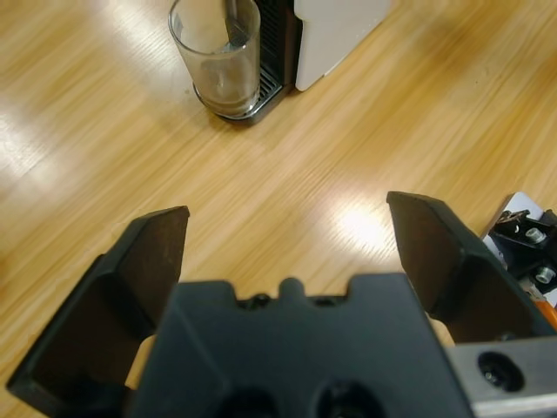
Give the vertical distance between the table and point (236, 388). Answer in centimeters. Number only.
23.5
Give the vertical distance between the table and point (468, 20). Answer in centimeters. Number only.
0.0
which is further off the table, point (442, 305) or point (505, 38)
point (442, 305)
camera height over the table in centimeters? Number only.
28.0
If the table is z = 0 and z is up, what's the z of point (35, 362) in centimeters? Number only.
22.1
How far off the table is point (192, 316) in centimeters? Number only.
22.5
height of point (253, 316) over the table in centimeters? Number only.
22.6
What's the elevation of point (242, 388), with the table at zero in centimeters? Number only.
23.5
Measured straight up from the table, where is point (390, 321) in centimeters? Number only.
23.0
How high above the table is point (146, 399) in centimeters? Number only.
23.4
